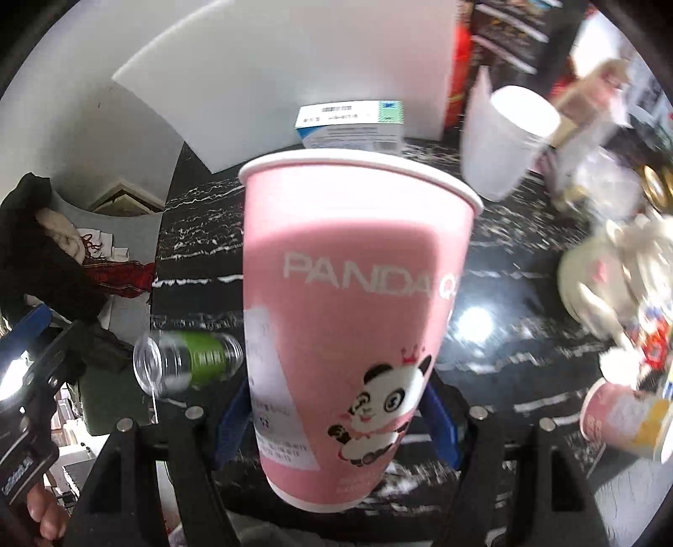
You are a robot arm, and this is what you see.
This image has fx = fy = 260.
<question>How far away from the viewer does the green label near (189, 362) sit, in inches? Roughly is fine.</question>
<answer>8 in</answer>
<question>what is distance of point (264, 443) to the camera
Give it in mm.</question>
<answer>89 mm</answer>
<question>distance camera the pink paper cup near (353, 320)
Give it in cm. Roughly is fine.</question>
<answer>6 cm</answer>
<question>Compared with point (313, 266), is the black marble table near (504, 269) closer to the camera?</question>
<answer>no</answer>
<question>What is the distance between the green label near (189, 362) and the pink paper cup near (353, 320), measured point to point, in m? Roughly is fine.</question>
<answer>0.20 m</answer>
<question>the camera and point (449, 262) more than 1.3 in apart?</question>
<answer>yes</answer>
